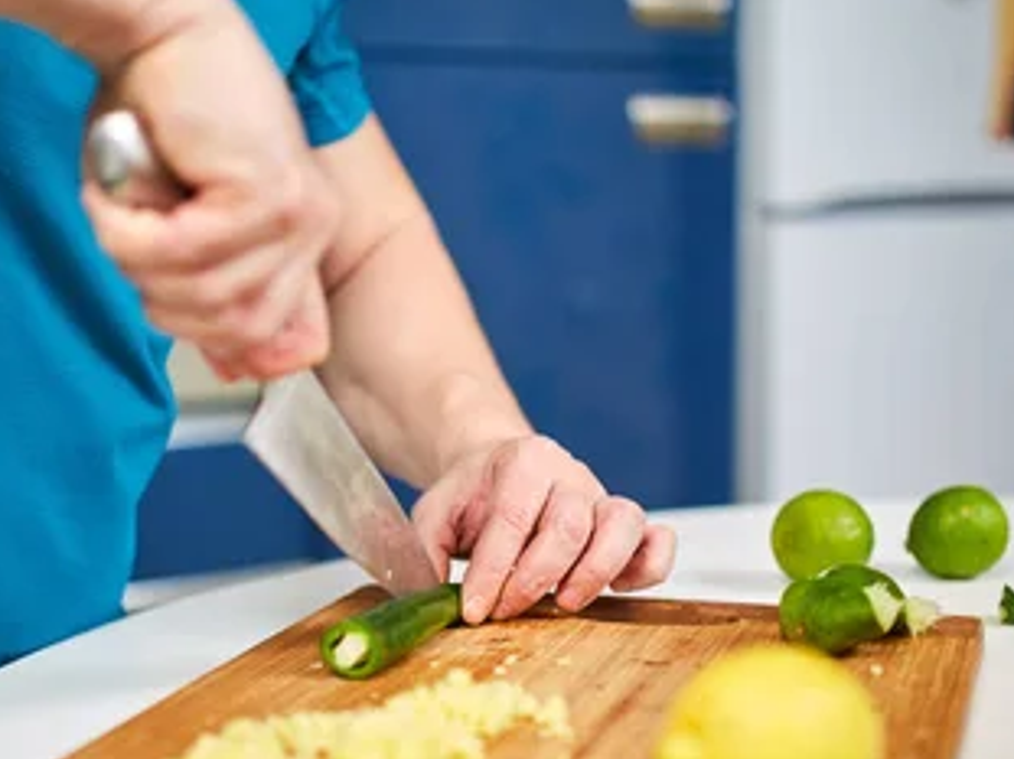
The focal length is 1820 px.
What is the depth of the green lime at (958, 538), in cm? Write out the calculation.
Endpoints: (907, 533), (1010, 533)
Actual size ≈ 7.8 cm
Size in the image = 1010 - 907 = 103 px
Distance from the camera = focal length · actual size / size in the image = 1820 · 7.8 / 103 = 137.8 cm
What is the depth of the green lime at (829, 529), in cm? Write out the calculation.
Endpoints: (769, 535), (875, 535)
Actual size ≈ 8.1 cm
Size in the image = 875 - 769 = 106 px
Distance from the camera = focal length · actual size / size in the image = 1820 · 8.1 / 106 = 139.1 cm
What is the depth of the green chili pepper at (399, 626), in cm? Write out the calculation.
Endpoints: (323, 665), (461, 595)
Actual size ≈ 9.7 cm
Size in the image = √((461 - 323)² + (665 - 595)²) = 155 px
Distance from the camera = focal length · actual size / size in the image = 1820 · 9.7 / 155 = 113.9 cm
